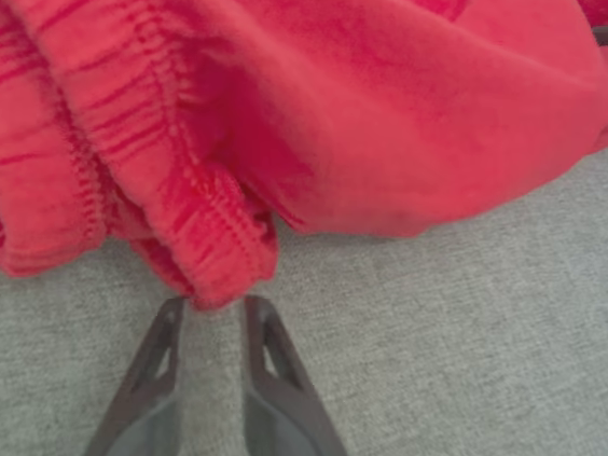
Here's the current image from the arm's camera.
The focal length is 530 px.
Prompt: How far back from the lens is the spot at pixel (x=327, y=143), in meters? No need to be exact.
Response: 0.09

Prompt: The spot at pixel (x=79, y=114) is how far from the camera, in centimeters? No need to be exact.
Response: 7

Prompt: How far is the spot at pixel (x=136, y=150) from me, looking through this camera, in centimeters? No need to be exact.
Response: 8

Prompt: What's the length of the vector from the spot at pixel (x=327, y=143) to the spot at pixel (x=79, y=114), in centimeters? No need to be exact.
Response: 4

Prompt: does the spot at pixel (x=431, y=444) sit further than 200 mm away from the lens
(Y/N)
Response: N

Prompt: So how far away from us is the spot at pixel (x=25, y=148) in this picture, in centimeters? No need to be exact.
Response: 7

